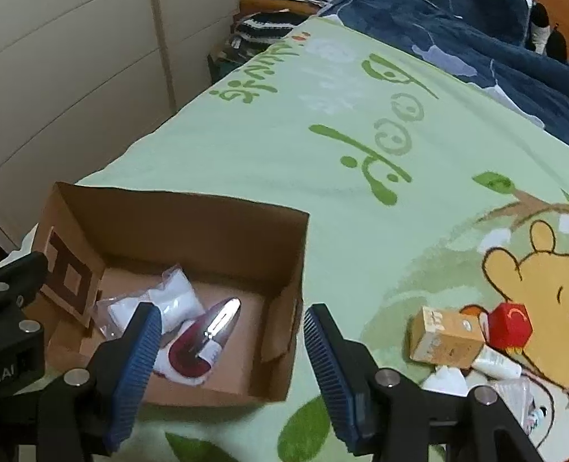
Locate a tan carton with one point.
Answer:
(444, 336)

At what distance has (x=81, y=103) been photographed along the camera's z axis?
3.017 ft

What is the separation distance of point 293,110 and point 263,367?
43.8 cm

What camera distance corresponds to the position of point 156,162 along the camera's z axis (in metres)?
0.504

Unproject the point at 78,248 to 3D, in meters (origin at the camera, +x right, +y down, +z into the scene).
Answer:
(-0.208, 0.020, 0.309)

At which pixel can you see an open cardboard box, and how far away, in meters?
[283,246], 0.301 meters

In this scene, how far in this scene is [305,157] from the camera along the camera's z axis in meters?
0.531

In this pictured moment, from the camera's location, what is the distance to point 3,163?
0.747 metres

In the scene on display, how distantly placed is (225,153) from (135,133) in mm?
890

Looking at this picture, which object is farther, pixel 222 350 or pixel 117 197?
pixel 222 350

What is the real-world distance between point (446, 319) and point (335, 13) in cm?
95.6

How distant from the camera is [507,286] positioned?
44.0 cm

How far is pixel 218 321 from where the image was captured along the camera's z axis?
34.5 cm

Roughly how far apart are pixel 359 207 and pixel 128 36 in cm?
98.8

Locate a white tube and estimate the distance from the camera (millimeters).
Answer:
(498, 364), 359 millimeters

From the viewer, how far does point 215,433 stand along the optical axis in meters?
0.312

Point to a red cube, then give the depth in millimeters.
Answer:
(512, 325), 369 millimeters

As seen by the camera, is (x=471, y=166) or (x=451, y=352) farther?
(x=471, y=166)

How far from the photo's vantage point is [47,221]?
25.0 cm

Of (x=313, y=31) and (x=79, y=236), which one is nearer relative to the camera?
(x=79, y=236)

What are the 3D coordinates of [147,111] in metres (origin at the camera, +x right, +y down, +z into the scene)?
(-0.527, -0.467, 1.224)
